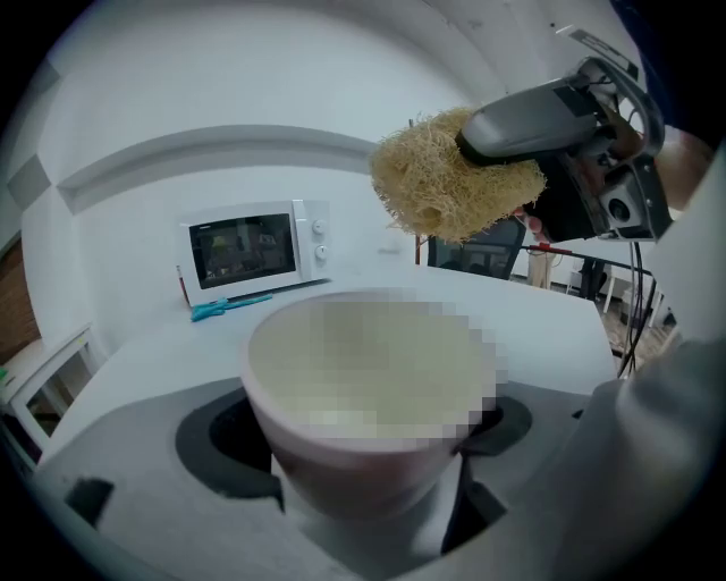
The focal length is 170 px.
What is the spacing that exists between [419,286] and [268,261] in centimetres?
41.0

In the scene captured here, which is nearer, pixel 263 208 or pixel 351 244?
pixel 263 208

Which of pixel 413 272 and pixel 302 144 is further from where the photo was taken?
pixel 302 144

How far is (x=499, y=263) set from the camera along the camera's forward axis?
63.3cm

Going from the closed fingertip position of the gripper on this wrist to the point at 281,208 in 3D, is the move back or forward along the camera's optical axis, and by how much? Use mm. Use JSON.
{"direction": "forward", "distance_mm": 299}

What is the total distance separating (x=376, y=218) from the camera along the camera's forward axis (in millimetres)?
1124

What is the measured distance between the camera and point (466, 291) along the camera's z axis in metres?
0.38

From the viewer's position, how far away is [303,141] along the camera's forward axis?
737 mm

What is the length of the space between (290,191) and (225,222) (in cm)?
58.2

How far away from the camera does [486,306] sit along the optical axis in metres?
0.28

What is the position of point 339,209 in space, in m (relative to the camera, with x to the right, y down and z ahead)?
(-0.138, -0.482, 0.973)

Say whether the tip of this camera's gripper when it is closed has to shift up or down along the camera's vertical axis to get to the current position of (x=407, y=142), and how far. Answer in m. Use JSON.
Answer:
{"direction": "up", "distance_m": 0.124}

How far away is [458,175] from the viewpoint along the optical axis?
0.221ft

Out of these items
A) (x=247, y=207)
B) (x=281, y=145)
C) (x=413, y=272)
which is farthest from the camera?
(x=281, y=145)

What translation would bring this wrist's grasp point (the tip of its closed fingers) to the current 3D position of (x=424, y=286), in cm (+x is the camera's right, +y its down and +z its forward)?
(15.5, -6.0, 32.4)

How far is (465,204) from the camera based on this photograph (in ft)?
0.23

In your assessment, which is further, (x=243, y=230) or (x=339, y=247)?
(x=339, y=247)

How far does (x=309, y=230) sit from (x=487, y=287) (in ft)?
1.67

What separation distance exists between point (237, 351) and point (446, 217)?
282mm

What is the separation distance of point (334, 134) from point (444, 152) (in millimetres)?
1019

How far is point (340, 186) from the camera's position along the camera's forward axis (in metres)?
0.94

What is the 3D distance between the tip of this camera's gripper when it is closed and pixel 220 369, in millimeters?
197

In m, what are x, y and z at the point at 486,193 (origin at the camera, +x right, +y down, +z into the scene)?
(0.060, -0.047, 0.067)

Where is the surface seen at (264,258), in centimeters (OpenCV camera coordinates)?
(-26.3, -8.3, 42.1)

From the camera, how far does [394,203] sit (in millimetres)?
95

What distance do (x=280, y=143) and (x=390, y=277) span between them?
92.4cm

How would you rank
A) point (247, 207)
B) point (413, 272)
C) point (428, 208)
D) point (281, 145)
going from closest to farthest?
point (428, 208) < point (247, 207) < point (413, 272) < point (281, 145)
